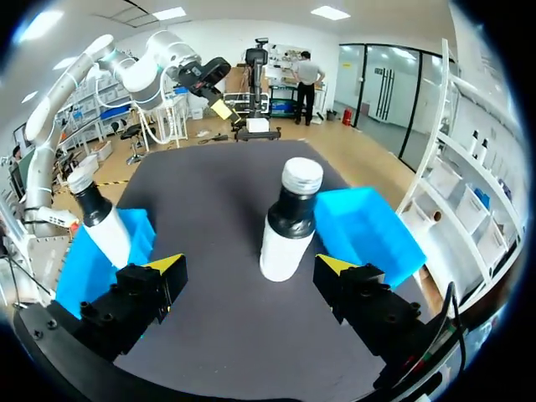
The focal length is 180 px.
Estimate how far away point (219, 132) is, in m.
2.766
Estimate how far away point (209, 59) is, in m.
2.964
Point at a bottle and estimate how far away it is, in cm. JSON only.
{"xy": [289, 222], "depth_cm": 19.1}
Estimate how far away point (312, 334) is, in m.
0.196
